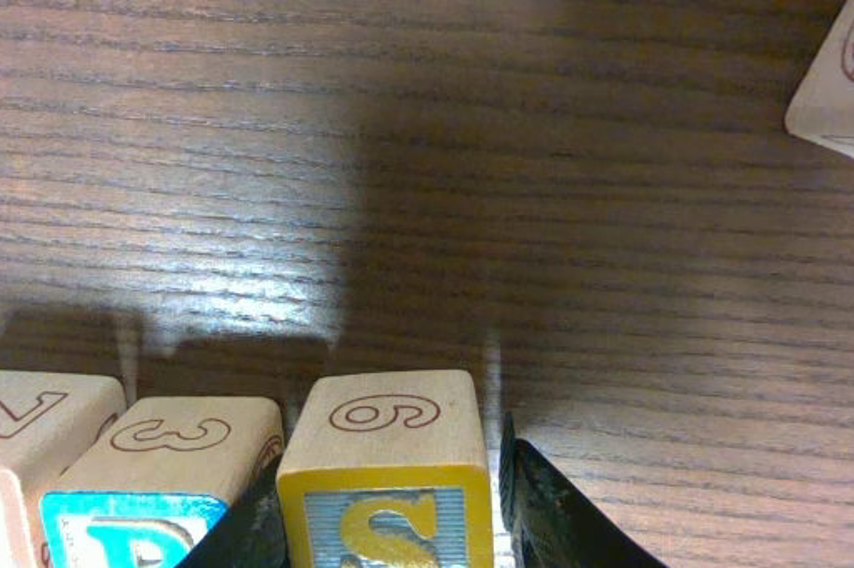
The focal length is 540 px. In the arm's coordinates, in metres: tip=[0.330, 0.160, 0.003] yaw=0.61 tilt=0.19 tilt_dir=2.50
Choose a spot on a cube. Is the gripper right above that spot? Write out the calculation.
Cube: at (384, 477)
Going straight down, the gripper lands at: (387, 495)
Offset right in the image ≈ 0.001 m
Offset up in the image ≈ 0.014 m
Image right, in the arm's axes = (cos(yaw), sin(yaw)) = (cos(0.61), sin(0.61)) = (0.820, 0.573)
Image up, in the arm's axes = (-sin(yaw), cos(yaw)) = (-0.573, 0.820)
Move = offset right × image right + offset up × image up = 0.001 × (0.820, 0.573) + 0.014 × (-0.573, 0.820) = (-0.007, 0.012) m
Goal = tip + move = (0.330, 0.160) + (-0.007, 0.012) = (0.323, 0.172) m
Length of the move = √((-0.007)² + 0.012²) = 0.014 m
Lined up (within 0.02 m)? 0.014 < 0.02, so yes
